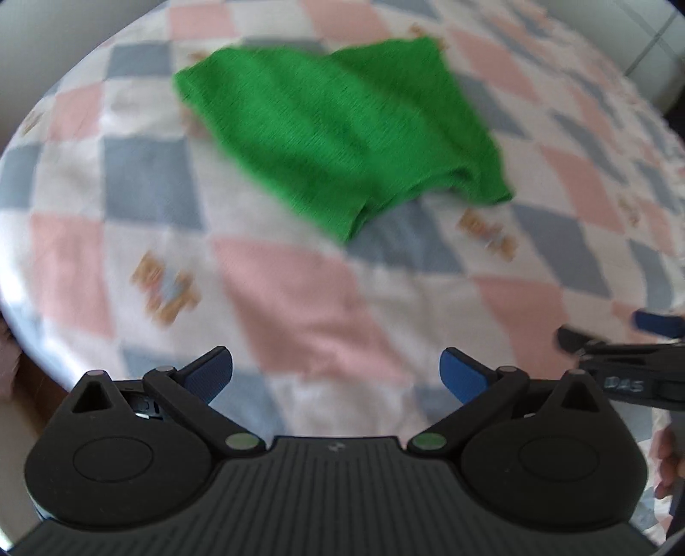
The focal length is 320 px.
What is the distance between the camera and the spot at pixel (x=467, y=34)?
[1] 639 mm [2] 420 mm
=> [2]
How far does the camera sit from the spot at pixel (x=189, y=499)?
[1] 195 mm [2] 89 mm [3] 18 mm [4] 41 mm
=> [4]
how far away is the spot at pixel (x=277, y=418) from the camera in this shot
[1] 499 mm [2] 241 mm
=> [2]
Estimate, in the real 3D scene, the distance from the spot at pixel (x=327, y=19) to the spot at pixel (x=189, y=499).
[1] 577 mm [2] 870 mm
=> [1]
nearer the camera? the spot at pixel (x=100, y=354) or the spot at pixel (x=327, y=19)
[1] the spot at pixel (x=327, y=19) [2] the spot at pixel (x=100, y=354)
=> [2]
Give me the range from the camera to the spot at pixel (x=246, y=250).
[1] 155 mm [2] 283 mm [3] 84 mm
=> [2]
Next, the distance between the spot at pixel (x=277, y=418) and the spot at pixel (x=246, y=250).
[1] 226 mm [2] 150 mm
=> [2]
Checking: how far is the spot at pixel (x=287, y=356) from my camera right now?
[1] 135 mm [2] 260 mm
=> [2]
